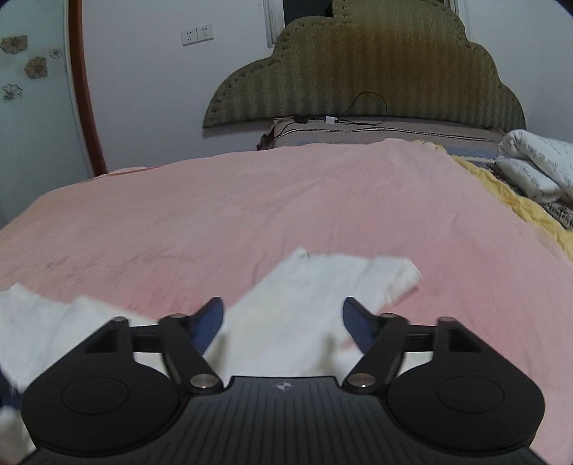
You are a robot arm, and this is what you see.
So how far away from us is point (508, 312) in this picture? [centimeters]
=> It's about 21.4 centimeters away.
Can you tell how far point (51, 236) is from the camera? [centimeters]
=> It's about 43.3 centimeters away.
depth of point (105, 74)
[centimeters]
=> About 118.9 centimeters.
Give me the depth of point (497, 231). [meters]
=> 0.330 meters or so.
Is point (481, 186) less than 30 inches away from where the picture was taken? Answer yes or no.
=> Yes
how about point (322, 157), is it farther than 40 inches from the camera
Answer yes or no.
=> No
